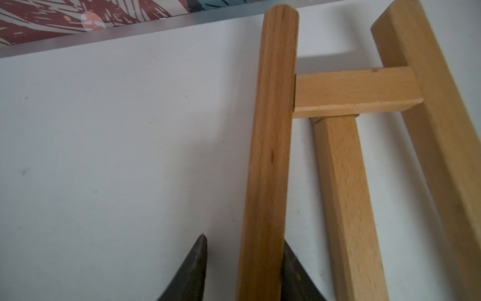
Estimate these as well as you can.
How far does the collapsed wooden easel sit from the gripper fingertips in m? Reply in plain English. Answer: 0.124 m in a straight line.
